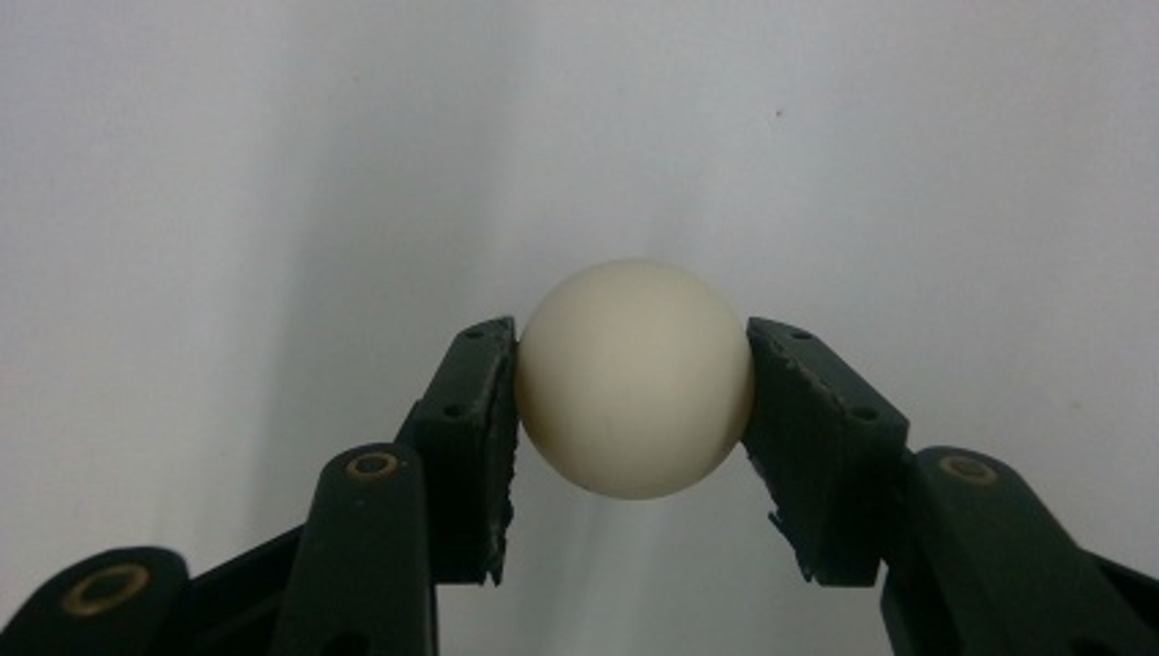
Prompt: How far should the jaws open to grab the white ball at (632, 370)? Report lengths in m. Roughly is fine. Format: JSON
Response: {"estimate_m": 0.03}

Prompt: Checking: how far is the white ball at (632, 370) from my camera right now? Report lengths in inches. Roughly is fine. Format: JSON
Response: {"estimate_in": 3}

